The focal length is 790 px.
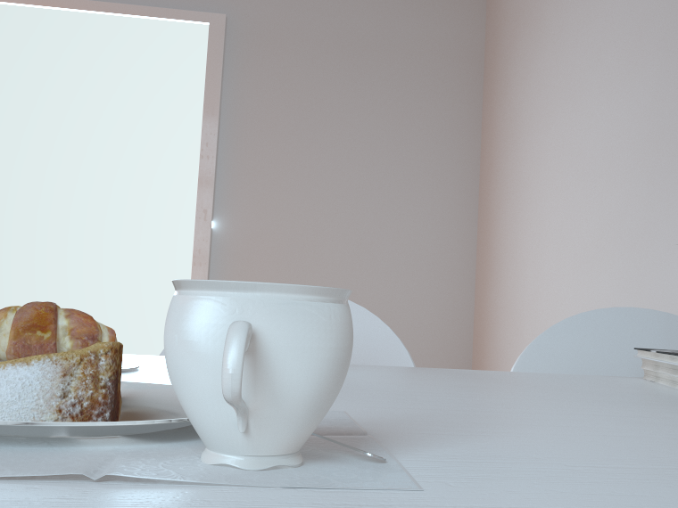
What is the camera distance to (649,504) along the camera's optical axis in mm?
275

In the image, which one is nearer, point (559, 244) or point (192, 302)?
point (192, 302)

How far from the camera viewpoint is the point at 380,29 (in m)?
3.38

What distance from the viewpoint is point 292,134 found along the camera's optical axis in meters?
3.31

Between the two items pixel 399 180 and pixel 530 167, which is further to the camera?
pixel 399 180

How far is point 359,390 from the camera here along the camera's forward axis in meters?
0.66

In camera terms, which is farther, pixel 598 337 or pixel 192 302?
pixel 598 337

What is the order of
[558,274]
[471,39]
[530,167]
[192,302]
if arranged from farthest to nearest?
1. [471,39]
2. [530,167]
3. [558,274]
4. [192,302]

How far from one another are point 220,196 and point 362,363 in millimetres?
2220

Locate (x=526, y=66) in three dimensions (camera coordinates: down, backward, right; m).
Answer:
(-0.69, -2.87, 0.69)

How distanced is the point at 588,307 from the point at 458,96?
146cm

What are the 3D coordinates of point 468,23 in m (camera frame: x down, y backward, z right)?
(-1.01, -3.43, 0.57)

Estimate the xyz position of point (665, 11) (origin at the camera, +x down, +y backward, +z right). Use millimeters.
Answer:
(-587, -1889, 788)

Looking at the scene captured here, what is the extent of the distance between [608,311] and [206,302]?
102 cm

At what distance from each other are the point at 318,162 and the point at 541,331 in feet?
4.05

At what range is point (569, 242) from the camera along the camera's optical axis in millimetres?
2378

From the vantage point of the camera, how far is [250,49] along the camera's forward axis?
10.9 feet

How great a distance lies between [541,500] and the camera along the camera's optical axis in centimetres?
27

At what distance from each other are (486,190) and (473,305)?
0.49m

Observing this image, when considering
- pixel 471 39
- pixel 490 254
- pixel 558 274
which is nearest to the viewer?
pixel 558 274

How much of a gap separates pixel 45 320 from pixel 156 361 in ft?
0.66

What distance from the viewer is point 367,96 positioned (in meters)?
3.36

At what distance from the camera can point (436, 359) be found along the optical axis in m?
3.31
